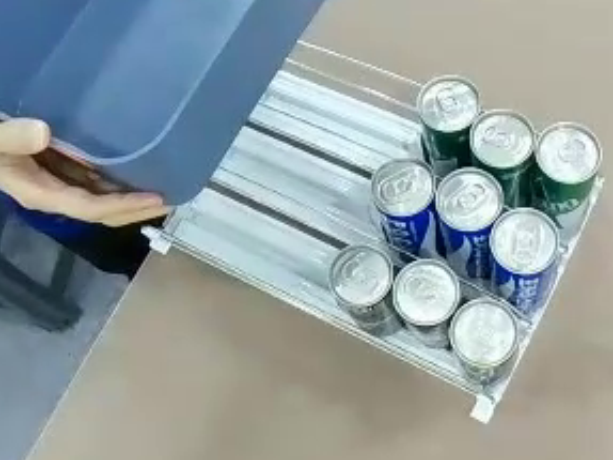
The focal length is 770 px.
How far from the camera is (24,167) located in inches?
18.99

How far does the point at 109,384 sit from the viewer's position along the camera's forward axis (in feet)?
2.458

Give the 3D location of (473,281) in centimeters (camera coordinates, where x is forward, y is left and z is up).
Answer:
(66.0, -14.5, -4.3)

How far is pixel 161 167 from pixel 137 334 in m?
0.335

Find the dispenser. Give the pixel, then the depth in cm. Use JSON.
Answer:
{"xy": [297, 178], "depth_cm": 77.0}

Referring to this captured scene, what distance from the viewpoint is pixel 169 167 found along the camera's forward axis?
0.474 meters

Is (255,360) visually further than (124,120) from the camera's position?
Yes

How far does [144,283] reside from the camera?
2.547 feet

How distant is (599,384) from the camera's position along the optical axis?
2.115 feet

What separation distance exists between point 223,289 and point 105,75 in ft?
0.856

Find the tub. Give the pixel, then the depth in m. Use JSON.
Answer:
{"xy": [148, 9], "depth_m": 0.595}

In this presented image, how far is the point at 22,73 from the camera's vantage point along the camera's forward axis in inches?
21.68

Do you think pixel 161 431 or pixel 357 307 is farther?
pixel 161 431

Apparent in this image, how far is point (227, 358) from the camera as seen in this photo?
2.396 feet

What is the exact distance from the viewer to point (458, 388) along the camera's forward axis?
2.205 feet

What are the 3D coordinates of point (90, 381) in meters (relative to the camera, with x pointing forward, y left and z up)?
(0.755, 0.220, -0.153)

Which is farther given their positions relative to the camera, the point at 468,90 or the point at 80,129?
the point at 468,90

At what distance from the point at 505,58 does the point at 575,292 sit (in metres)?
0.254

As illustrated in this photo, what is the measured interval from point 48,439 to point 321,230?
13.90 inches
